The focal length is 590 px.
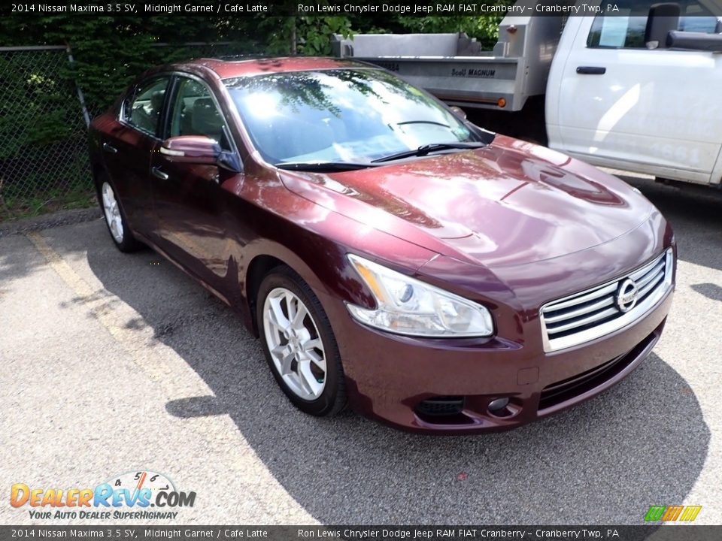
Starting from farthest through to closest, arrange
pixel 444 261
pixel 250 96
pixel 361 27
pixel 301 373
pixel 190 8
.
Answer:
pixel 361 27 → pixel 190 8 → pixel 250 96 → pixel 301 373 → pixel 444 261

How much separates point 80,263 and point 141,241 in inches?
33.2

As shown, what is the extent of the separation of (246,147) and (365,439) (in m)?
1.60

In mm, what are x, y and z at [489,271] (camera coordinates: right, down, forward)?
(484, 4, 2201)

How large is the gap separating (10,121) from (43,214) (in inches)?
44.9

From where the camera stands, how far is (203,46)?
772 cm

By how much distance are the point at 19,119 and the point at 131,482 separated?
5.59 m

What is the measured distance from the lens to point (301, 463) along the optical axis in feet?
8.38

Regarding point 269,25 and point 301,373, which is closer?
point 301,373

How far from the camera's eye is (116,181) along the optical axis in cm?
456

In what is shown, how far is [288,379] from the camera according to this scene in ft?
9.49

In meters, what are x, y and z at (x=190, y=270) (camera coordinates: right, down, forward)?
(-1.09, 0.00, 3.76)

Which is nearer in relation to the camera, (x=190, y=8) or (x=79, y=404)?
(x=79, y=404)

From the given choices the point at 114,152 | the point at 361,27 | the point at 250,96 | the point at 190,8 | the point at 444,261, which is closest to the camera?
the point at 444,261

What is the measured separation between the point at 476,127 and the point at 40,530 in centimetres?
322

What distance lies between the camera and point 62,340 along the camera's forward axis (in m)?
3.72

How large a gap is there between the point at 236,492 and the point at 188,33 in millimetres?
6667

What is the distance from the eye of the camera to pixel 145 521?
7.70ft

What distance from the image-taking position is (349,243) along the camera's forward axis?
7.73 feet

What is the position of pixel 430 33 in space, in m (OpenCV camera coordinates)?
(0.98, -3.35, 8.28)

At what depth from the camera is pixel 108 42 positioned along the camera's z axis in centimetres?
680

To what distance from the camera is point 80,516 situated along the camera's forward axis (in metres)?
2.38

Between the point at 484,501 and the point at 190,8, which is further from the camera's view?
the point at 190,8
